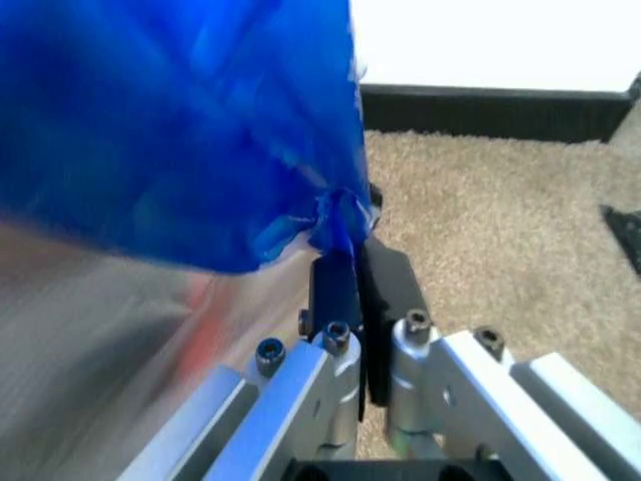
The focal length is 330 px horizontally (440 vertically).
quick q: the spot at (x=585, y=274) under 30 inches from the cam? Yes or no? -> Yes
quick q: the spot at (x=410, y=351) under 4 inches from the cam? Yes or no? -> Yes
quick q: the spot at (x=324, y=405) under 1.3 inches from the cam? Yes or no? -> No
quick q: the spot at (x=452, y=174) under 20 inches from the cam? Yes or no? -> Yes
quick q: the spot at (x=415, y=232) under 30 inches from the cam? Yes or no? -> Yes
